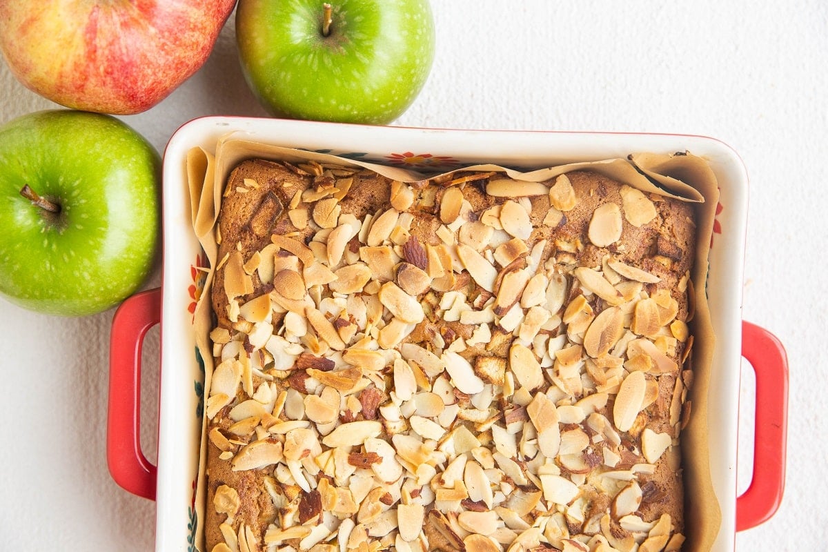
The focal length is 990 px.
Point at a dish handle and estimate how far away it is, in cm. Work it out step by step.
Location: (129, 392)
Edges: (127, 490), (134, 294)
Span in pixels = sqrt((134 - 127)**2 + (490 - 294)**2) = 196 px
Real span ~ 7.8 cm
Depth = focal length * real span / span in pixels = 990 * 7.8 / 196 = 39.4 cm
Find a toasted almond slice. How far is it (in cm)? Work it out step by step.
Location: (515, 188)
Edges: (486, 187), (548, 189)
Span in pixels = sqrt((548 - 486)**2 + (189 - 187)**2) = 62 px
Real span ~ 2.4 cm
Depth = focal length * real span / span in pixels = 990 * 2.4 / 62 = 38.3 cm
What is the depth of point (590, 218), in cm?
37.6
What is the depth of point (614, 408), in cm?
37.4
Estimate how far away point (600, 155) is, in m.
0.372
